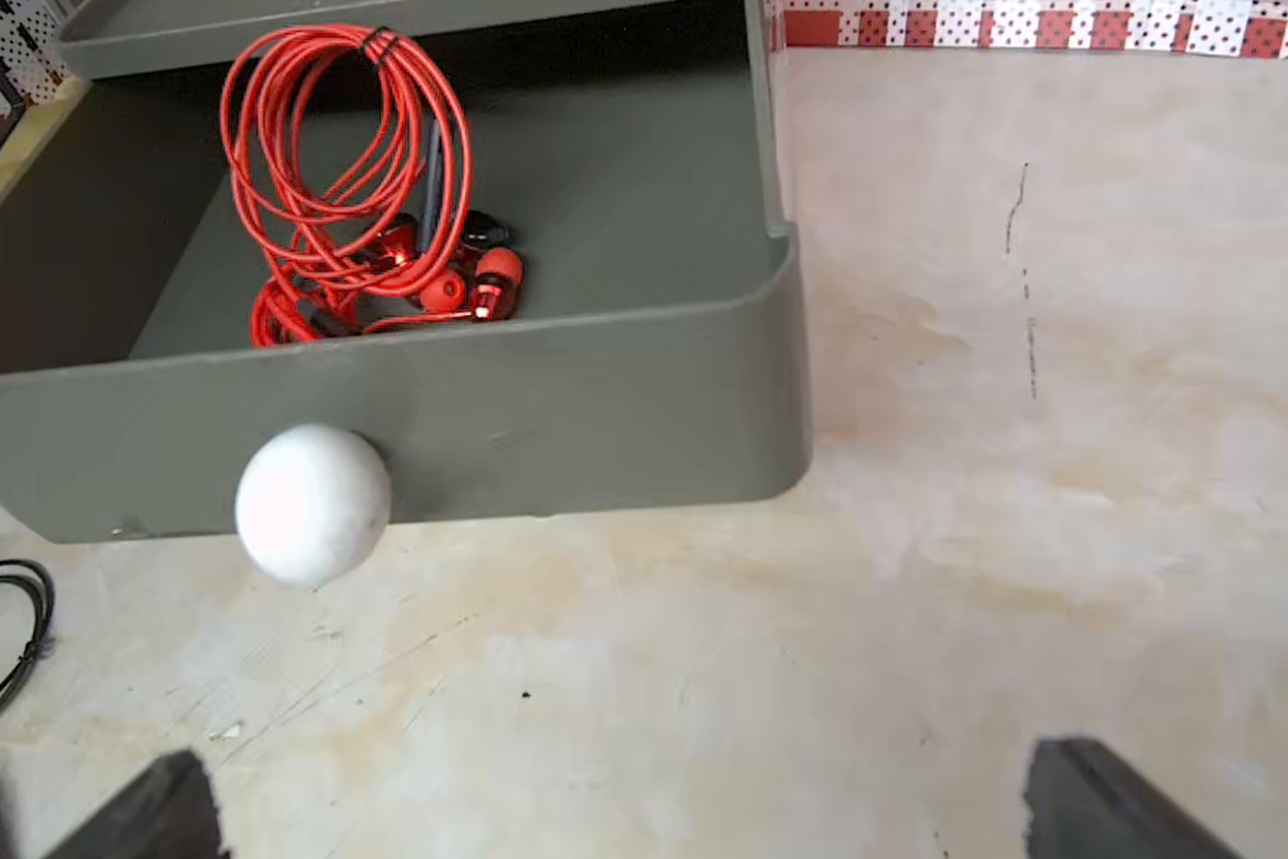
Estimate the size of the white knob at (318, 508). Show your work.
Actual size ≈ 2.8 cm
Opposite edges: (248, 461), (374, 545)
Apparent size = sqrt((374 - 248)^2 + (545 - 461)^2) = 151 px
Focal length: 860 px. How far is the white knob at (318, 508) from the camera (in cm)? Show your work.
Distance = focal length * actual size / apparent size = 860 * 2.8 / 151 = 15.9 cm
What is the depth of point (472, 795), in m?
0.301
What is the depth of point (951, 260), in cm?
41.8
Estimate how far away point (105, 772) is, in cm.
33.2
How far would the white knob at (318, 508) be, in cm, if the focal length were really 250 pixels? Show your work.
Distance = focal length * actual size / apparent size = 250 * 2.8 / 151 = 4.6 cm
